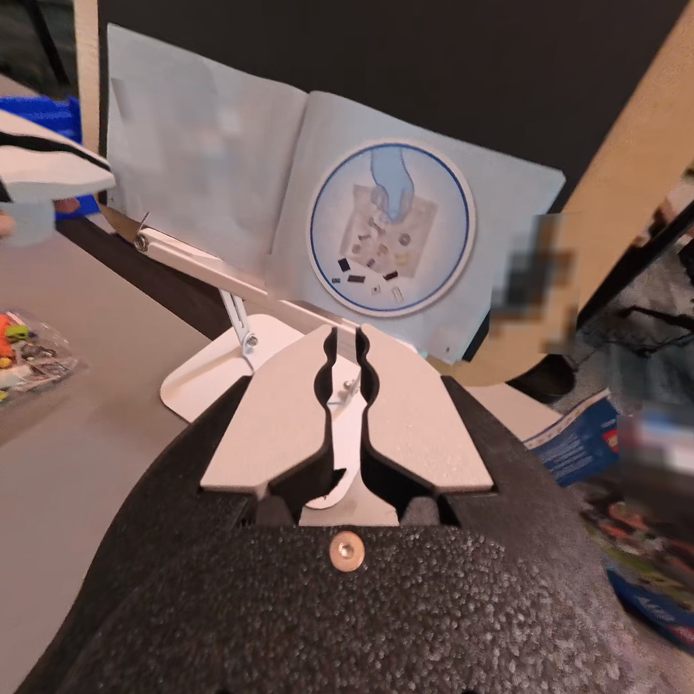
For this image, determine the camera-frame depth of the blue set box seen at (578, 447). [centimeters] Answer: approx. 23.4 cm
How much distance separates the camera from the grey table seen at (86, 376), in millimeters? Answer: approx. 307 mm
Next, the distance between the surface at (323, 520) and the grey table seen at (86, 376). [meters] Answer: approx. 0.286 m
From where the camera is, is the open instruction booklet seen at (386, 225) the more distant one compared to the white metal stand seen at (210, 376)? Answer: no
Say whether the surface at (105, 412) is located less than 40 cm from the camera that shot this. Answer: yes
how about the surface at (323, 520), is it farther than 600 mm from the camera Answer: no
